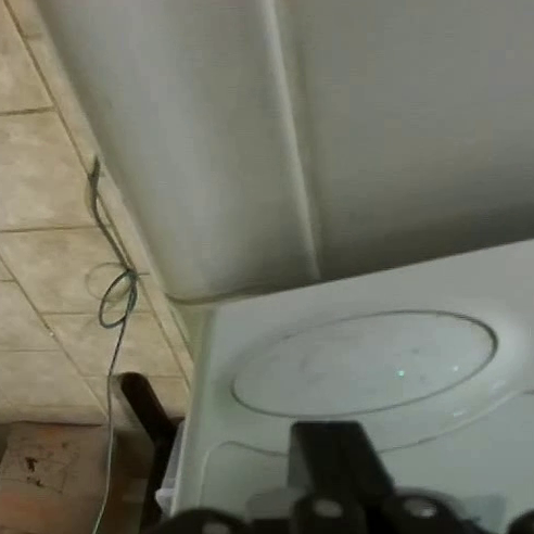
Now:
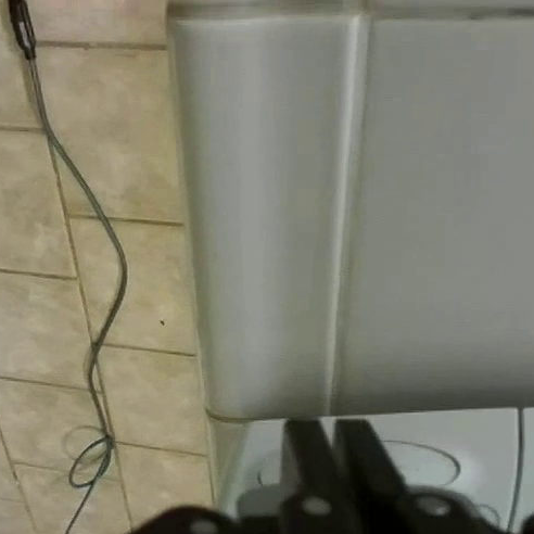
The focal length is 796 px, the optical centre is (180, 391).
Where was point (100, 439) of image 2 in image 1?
[121, 273]
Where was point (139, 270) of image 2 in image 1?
hidden
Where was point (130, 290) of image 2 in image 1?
hidden
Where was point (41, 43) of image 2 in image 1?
out of view
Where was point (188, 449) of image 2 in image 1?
hidden
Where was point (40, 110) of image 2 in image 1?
out of view
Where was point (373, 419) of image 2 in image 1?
[372, 282]
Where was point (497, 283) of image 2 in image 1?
[523, 57]
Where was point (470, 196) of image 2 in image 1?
out of view
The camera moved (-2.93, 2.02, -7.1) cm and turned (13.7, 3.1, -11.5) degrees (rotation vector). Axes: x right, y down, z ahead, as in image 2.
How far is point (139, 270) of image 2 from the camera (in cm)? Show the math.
In image 1: hidden, so can't triangulate
Depth by eye ≈ 153.8 cm
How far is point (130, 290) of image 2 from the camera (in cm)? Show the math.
In image 1: hidden, so can't triangulate
Depth by eye ≈ 158.1 cm
